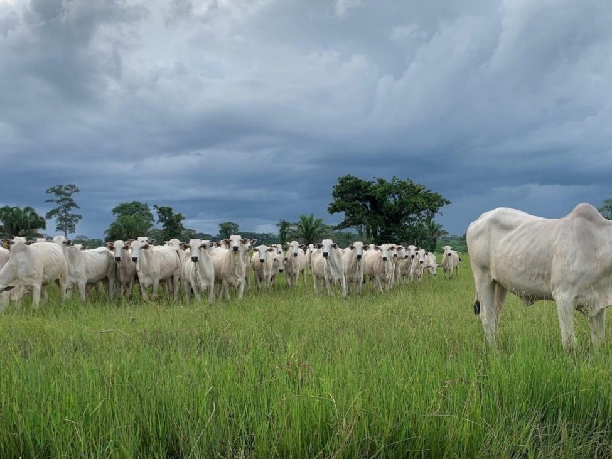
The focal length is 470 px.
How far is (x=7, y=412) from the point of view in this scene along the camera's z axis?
3180 millimetres

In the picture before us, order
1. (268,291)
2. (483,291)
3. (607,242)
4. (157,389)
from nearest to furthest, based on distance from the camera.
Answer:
(157,389), (607,242), (483,291), (268,291)

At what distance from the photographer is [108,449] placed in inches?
108

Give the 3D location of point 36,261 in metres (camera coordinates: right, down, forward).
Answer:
(-6.66, 0.79, 11.93)

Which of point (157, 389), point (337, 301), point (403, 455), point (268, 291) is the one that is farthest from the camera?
point (268, 291)

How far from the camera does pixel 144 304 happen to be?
12280 mm

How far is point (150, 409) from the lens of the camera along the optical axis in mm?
3255

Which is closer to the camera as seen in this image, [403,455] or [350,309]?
[403,455]

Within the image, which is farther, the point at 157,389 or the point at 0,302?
the point at 0,302

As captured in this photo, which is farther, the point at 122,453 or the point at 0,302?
the point at 0,302

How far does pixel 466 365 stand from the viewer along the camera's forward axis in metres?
4.05

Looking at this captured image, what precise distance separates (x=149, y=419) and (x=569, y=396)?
2.97 meters

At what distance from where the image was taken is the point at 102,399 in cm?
341

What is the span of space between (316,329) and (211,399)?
12.2ft

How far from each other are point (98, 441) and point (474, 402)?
233 centimetres

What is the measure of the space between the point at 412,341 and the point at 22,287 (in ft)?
33.7

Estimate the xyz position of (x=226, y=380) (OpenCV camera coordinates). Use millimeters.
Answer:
(-641, 1220, 3830)

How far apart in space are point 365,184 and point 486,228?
42960 mm

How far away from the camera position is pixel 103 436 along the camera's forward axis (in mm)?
2769

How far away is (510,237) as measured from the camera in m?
6.06

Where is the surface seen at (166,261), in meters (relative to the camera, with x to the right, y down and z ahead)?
(-4.47, 1.03, 15.28)

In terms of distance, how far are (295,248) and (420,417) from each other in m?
16.8

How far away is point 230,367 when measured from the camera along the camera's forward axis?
4140 mm
